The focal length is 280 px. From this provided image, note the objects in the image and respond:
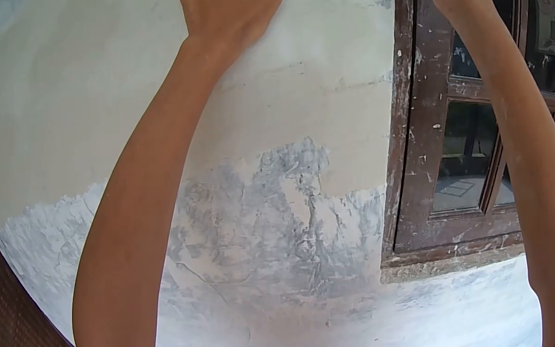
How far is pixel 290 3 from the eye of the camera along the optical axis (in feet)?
0.828

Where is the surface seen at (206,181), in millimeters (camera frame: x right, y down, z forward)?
(-88, 8, 345)

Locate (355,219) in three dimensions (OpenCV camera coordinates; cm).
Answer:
(10.3, 6.1, 36.4)

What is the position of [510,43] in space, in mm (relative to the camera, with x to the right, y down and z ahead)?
(163, -106, 141)

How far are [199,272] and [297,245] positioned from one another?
16.6cm

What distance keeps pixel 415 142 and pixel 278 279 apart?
11.27 inches

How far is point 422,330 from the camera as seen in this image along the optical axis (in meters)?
0.502

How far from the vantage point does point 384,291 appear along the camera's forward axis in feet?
1.402

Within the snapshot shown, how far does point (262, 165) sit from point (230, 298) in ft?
0.826

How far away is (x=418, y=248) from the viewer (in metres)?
0.429

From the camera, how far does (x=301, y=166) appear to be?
1.096 feet

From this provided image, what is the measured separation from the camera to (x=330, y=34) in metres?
0.264

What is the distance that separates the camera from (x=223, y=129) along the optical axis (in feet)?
1.035

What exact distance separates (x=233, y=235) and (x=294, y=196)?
0.104 meters

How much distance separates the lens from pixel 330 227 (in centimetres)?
37.1

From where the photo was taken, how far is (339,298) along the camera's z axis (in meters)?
0.432

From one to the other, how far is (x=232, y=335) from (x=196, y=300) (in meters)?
0.128
